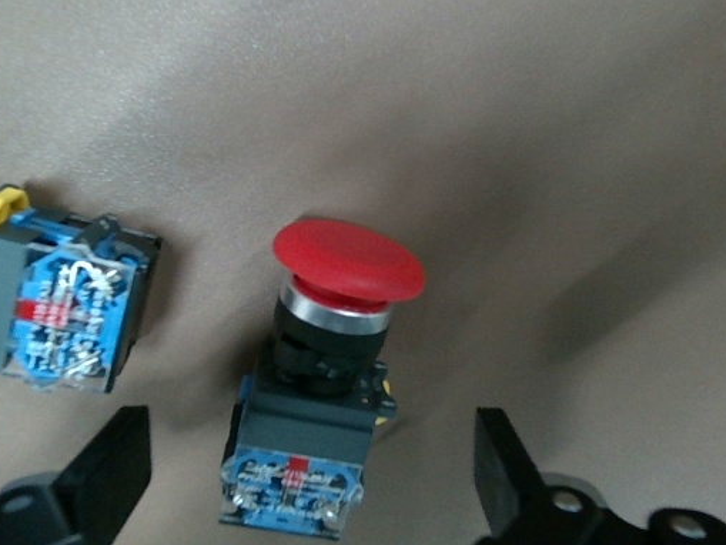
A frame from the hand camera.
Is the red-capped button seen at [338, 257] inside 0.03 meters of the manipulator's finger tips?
Nope.
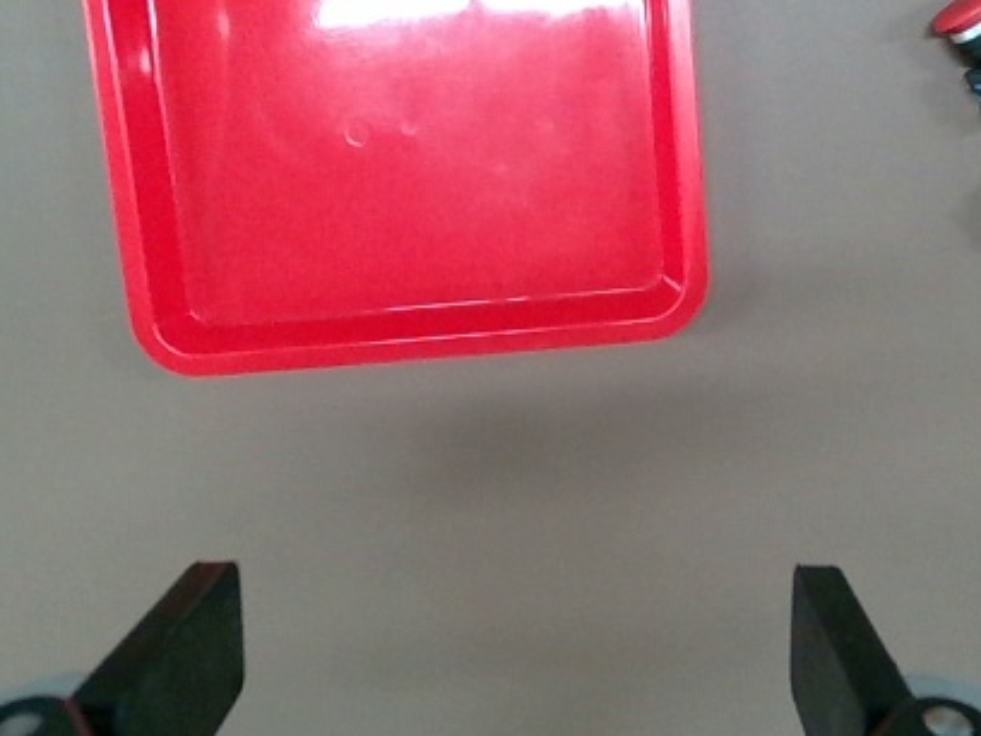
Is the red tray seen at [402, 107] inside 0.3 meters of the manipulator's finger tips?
Nope.
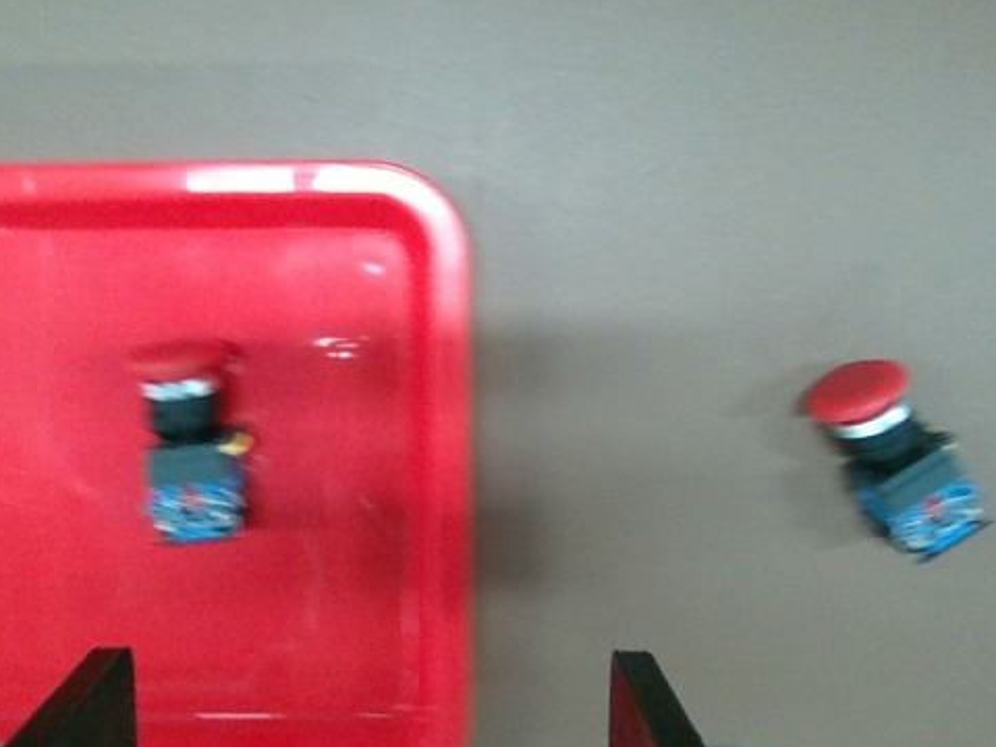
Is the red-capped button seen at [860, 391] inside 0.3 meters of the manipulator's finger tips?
Yep.
